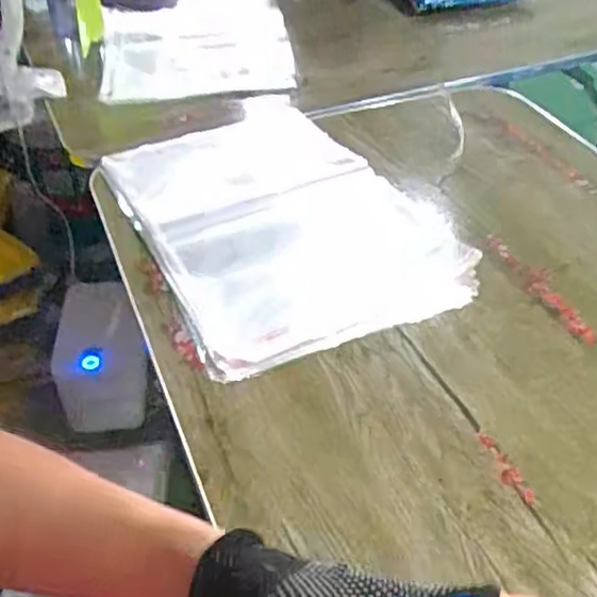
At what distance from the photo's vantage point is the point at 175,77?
999 millimetres

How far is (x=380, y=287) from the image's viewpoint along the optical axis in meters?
0.674

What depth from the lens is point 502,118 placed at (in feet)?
3.077

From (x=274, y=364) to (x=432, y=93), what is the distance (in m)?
0.566

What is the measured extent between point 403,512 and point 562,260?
0.356 meters

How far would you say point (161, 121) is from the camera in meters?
0.909

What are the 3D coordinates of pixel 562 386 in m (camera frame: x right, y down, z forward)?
(0.222, 0.074, 0.588)

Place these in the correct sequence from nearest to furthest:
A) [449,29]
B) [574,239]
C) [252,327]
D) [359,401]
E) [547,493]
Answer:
[547,493] < [359,401] < [252,327] < [574,239] < [449,29]

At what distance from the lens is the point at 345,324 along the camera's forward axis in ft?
2.098

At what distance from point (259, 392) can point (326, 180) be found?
316 mm

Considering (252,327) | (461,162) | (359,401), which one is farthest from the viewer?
(461,162)

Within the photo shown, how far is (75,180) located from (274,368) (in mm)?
668

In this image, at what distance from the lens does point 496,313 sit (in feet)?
2.162

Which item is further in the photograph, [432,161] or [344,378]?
[432,161]

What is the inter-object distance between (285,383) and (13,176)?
771 mm

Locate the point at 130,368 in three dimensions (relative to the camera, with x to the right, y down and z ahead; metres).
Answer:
(-0.280, 0.117, 1.179)

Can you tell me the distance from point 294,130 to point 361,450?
0.486 m

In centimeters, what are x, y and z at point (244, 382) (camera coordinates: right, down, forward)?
(-4.5, 7.0, 58.7)

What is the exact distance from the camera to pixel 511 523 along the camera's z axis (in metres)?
0.491

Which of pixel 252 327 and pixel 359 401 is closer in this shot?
pixel 359 401

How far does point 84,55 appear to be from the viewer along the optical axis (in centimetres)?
102.3

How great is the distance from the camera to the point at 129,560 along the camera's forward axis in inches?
12.81

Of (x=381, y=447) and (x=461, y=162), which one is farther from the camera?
(x=461, y=162)
